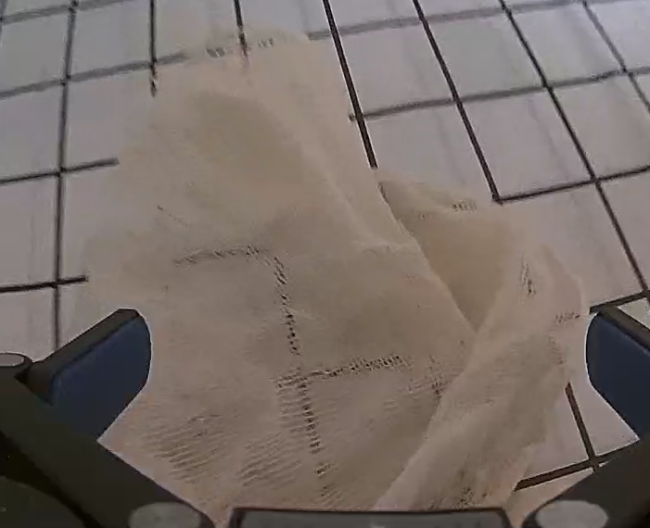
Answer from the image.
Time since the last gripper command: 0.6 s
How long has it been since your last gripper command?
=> It has been 0.6 seconds since my last gripper command.
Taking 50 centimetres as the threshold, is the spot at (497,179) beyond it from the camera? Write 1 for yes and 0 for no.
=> 0
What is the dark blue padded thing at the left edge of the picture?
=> It is one of your gripper's fingers.
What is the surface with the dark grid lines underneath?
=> A thin, crumpled piece of fabric is lying on top of the gridded surface.
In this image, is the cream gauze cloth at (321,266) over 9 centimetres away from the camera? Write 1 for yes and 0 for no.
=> 1
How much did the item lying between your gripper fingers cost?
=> Can't tell from the photo.
